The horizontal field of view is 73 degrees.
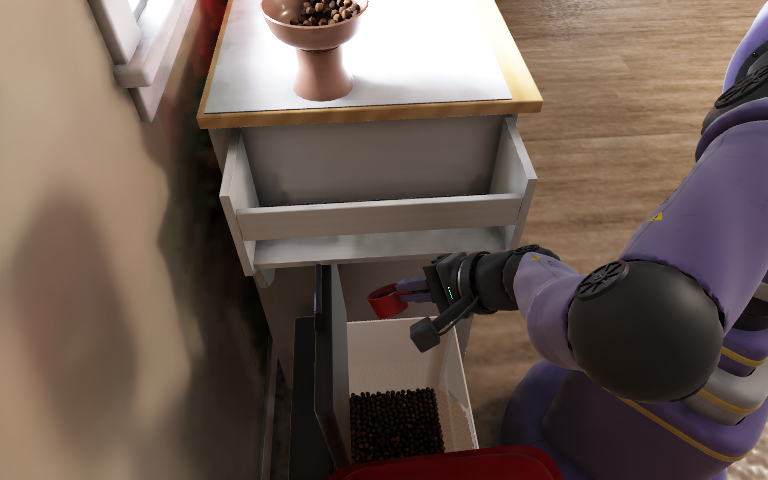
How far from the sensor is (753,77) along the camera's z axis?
412 millimetres

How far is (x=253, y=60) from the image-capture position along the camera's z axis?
717 millimetres

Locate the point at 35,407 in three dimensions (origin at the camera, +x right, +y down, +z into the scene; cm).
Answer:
(-25.5, 12.2, 38.3)

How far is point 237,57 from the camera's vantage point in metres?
0.722

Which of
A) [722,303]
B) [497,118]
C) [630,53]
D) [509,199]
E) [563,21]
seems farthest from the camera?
[563,21]

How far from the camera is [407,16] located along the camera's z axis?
31.56 inches

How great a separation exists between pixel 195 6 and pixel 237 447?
2.518ft

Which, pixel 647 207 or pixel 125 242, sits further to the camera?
pixel 647 207

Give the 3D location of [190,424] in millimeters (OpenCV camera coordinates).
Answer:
(-263, 251, 712)

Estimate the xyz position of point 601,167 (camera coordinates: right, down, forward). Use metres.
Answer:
(0.784, -0.261, 1.886)

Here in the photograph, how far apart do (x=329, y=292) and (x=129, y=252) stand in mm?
266

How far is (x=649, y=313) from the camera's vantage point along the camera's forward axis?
10.94 inches

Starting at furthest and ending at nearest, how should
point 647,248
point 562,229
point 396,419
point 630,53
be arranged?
point 630,53, point 562,229, point 396,419, point 647,248

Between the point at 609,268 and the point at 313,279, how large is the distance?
0.674m

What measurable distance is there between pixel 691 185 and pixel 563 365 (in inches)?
5.83

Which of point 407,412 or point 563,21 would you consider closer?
point 407,412

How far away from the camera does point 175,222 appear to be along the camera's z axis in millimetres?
700

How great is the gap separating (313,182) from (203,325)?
10.86 inches

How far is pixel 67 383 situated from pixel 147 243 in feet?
0.693

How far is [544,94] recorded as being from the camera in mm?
2198

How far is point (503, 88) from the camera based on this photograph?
26.31 inches

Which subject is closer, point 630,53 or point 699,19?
point 630,53

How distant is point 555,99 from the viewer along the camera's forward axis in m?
2.173
